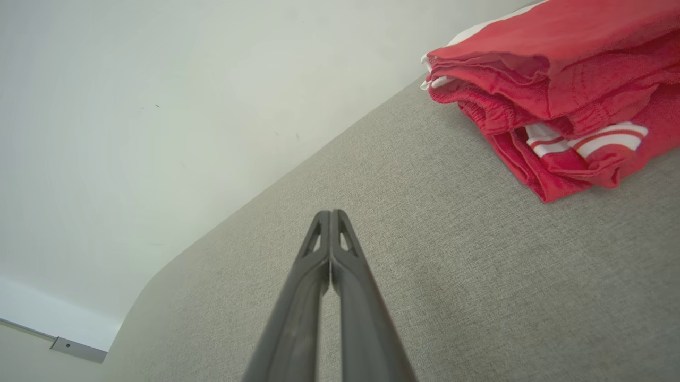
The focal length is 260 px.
farther one between the garment seen at <563, 90> and the spot at pixel <158, 293>: spot at pixel <158, 293>
spatial distance the garment seen at <563, 90> to the spot at pixel <568, 62> (meters): 0.019
which nearer the spot at pixel <166, 91> or the spot at pixel <442, 288>: spot at pixel <442, 288>
